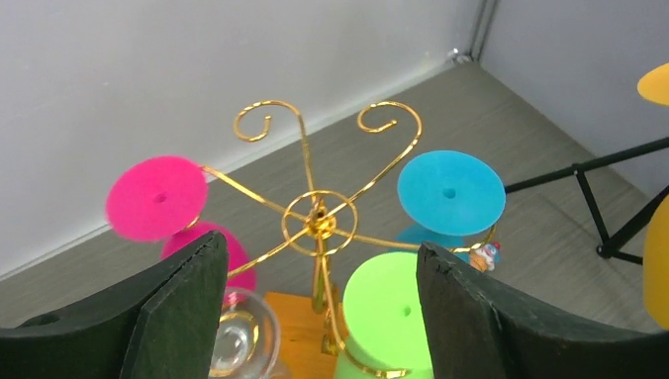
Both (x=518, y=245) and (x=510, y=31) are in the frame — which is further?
(x=510, y=31)

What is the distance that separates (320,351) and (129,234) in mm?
343

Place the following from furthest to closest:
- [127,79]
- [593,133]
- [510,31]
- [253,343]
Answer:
[510,31]
[593,133]
[127,79]
[253,343]

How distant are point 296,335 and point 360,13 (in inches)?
20.51

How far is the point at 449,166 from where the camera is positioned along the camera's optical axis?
32.1 cm

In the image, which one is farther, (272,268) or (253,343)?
(272,268)

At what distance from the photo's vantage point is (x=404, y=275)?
0.271 m

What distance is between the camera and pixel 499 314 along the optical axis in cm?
7.9

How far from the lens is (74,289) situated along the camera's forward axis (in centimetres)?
63.5

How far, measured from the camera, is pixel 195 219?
30.4 cm

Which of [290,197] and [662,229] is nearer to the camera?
[662,229]

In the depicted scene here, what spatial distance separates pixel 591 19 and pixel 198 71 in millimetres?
644

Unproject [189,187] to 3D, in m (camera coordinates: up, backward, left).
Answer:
(0.001, -0.322, 0.110)

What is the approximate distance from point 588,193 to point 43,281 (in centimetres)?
82.2

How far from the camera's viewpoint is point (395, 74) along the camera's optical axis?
2.878 ft

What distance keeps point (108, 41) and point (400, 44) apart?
513mm

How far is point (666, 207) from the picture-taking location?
26.7 centimetres

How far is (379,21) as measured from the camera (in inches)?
29.56

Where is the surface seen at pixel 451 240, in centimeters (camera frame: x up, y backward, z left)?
(-3.5, -29.1, -8.0)

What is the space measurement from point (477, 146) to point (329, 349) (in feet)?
1.497

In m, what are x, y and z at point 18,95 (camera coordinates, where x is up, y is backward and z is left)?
(0.113, -0.505, 0.379)

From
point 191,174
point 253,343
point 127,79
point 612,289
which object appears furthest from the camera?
point 612,289

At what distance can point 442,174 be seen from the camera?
31.8 centimetres
